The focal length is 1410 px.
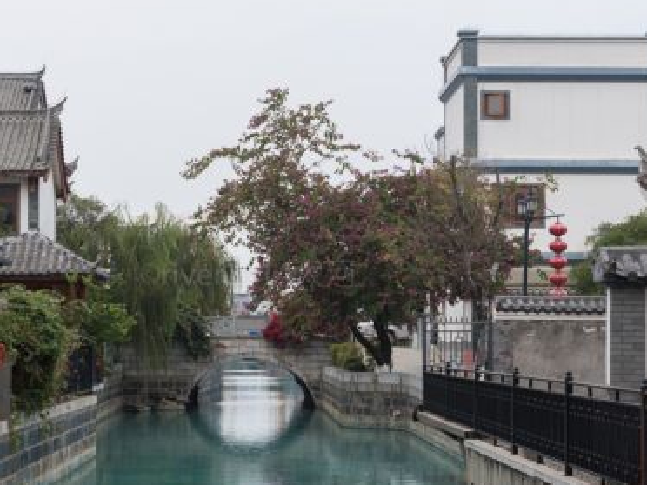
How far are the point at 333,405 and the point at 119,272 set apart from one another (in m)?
7.14

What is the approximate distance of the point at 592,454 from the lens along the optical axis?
12012 mm

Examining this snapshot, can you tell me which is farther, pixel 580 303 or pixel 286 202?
pixel 286 202

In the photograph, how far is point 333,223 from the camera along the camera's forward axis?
34576mm

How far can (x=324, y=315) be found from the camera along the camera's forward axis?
115ft

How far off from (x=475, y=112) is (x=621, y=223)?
6145mm

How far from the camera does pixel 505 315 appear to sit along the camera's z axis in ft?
73.7

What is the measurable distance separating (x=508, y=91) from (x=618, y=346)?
3091 centimetres

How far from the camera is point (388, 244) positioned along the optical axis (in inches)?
1291

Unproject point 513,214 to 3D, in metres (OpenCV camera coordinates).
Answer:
(5.07, -0.74, 37.94)

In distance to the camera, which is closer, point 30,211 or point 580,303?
point 580,303

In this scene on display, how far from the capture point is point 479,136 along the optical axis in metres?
43.3

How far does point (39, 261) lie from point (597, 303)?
1214 centimetres

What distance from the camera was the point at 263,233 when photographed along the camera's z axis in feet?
117

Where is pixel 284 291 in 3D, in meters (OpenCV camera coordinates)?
(-0.98, 1.22, 35.20)

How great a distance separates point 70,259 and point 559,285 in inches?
413

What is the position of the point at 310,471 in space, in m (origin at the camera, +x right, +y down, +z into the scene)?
(-0.24, 4.19, 25.65)

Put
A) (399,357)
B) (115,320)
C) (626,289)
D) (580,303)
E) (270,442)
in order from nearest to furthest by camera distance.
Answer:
(626,289) < (580,303) < (115,320) < (270,442) < (399,357)

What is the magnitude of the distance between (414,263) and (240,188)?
533 cm

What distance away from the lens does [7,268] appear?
28.2m

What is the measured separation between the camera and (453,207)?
33165mm

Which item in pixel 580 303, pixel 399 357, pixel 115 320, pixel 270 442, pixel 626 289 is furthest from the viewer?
pixel 399 357
